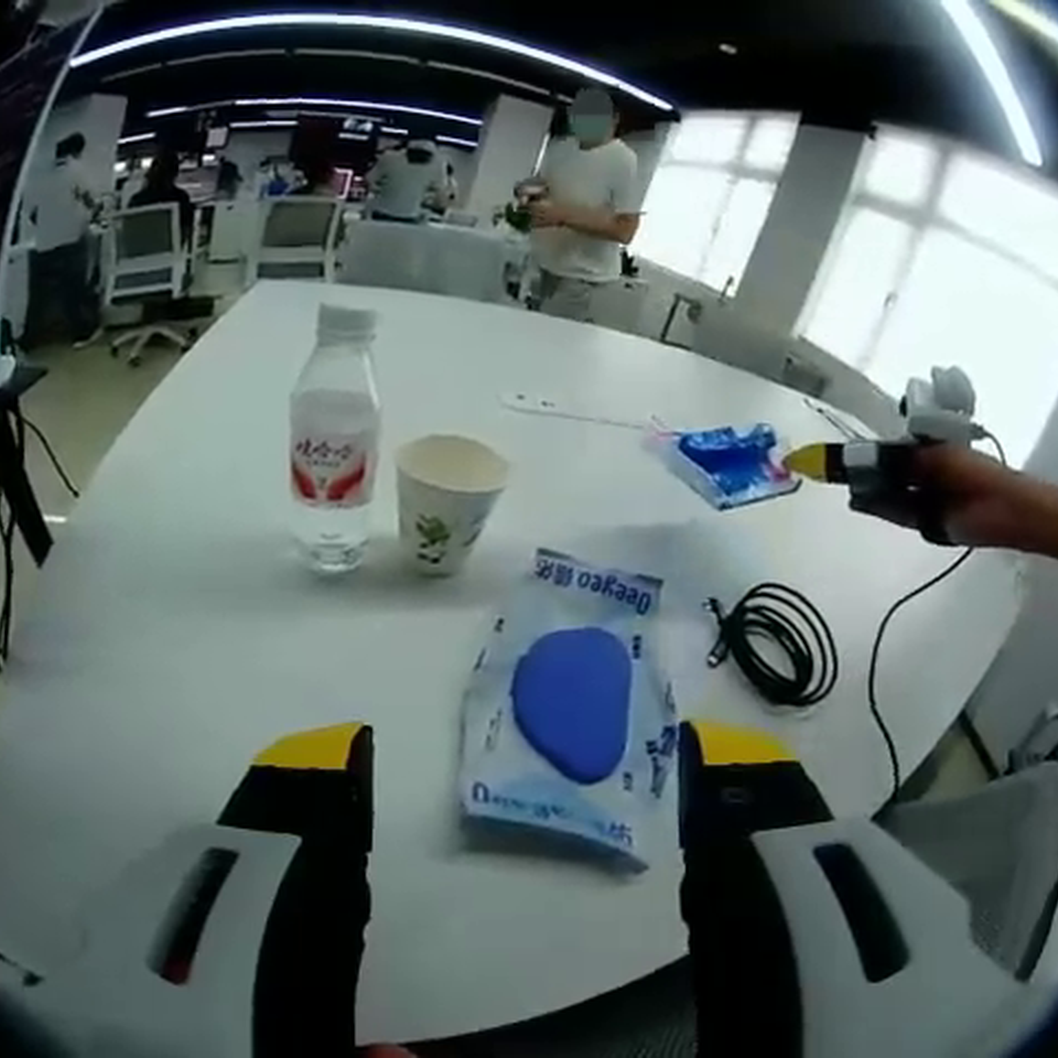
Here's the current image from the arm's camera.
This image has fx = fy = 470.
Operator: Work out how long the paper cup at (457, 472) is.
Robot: About 9.3cm, I think.
